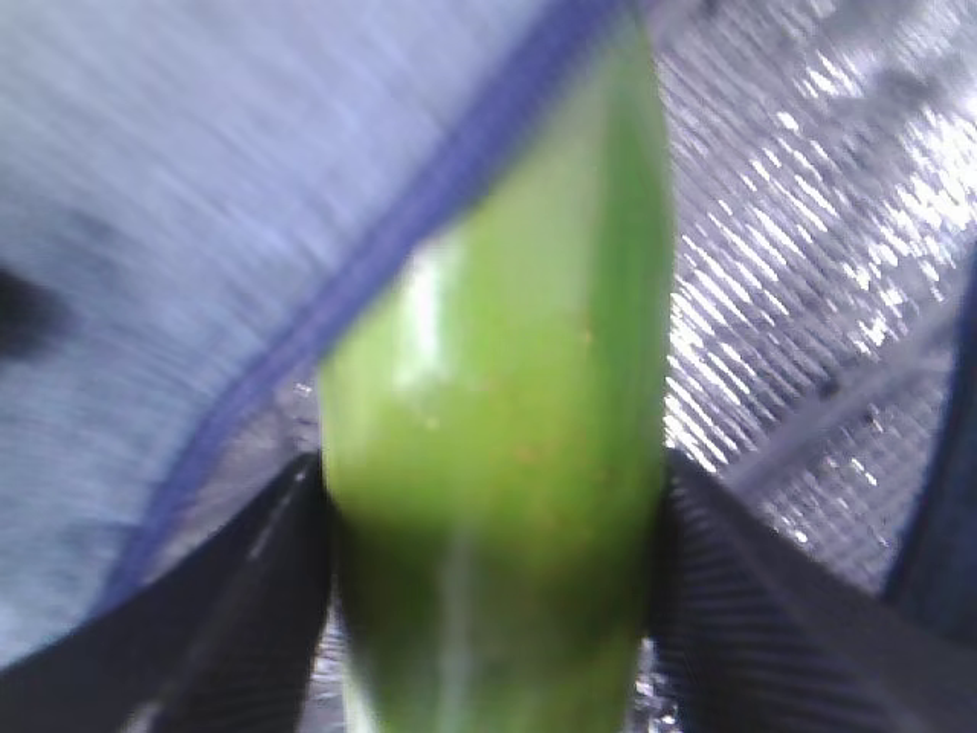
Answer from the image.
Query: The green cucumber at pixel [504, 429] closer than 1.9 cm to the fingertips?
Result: No.
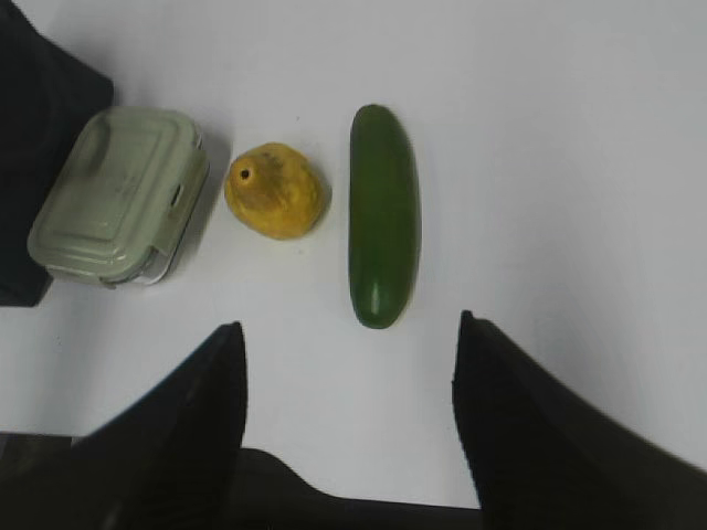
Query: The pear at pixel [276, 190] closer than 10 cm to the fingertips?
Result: No.
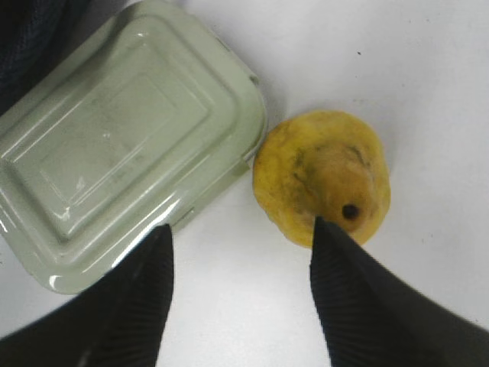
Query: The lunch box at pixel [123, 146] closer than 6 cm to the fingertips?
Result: No.
